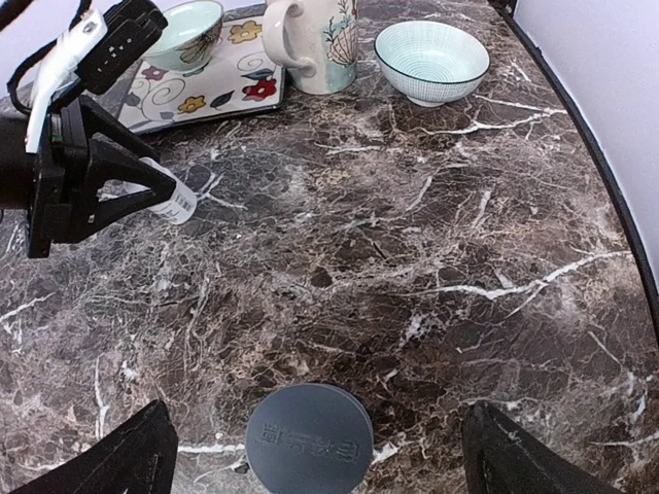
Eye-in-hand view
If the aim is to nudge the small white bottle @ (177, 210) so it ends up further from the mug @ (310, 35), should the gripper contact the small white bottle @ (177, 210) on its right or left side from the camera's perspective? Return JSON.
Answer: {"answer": "right"}
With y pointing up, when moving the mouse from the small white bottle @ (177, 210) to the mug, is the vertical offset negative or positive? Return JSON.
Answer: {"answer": "positive"}
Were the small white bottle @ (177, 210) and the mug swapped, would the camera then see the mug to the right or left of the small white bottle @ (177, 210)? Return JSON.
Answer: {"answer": "left"}
